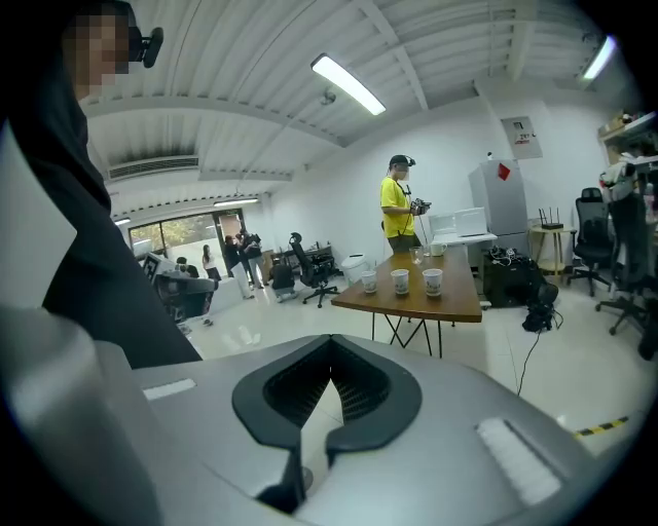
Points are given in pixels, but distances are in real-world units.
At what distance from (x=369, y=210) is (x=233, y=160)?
2891mm

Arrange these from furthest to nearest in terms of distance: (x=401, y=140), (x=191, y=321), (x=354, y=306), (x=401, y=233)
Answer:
(x=191, y=321), (x=401, y=140), (x=401, y=233), (x=354, y=306)

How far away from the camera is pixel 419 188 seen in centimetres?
216.9

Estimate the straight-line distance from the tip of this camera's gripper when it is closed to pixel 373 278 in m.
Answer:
0.64

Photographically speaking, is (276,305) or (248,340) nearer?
(248,340)

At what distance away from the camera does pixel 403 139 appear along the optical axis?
82.15 inches

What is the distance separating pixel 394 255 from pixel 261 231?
4.91 meters

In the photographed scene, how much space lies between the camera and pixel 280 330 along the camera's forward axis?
1904 mm

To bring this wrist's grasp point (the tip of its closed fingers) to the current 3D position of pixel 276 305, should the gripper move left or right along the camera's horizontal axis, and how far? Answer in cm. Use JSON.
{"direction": "left", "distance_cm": 104.2}

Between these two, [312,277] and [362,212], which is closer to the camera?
[312,277]

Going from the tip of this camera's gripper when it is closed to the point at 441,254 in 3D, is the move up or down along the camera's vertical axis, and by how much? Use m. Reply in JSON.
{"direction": "up", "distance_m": 0.081}

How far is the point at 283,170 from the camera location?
144.05 inches

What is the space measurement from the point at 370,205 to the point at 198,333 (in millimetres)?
3880

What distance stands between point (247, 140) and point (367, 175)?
223.3cm

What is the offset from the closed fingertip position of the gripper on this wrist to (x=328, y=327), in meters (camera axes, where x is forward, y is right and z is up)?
(1.669, -0.028, -0.778)

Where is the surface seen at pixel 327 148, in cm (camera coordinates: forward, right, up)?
(305.6, -8.8, 245.7)

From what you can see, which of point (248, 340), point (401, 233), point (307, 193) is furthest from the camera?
point (307, 193)

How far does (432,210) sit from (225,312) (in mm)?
4327

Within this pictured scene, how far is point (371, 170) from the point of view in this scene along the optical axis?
260.8cm

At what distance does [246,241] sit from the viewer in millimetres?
4093

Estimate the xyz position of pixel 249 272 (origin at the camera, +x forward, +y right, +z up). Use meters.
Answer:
(4.442, -2.520, -0.448)

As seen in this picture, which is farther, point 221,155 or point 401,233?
point 221,155

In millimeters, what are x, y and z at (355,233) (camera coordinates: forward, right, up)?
(3191, 496, 511)

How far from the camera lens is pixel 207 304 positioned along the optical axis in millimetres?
286

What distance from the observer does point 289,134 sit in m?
2.25

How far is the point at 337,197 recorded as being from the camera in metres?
3.25

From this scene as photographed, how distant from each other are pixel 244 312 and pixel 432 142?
441.5cm
